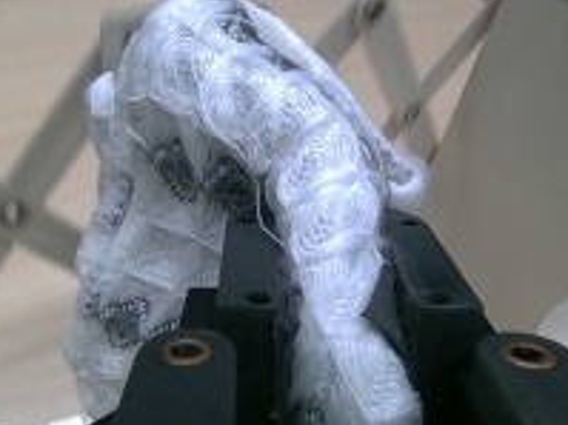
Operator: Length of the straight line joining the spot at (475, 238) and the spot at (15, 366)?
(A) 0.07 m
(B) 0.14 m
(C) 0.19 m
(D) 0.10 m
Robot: (C) 0.19 m
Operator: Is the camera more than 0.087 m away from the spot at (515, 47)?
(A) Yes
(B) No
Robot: (A) Yes
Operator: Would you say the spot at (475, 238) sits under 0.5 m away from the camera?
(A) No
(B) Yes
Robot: (B) Yes
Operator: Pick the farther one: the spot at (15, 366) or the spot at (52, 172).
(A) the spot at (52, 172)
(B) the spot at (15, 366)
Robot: (B) the spot at (15, 366)
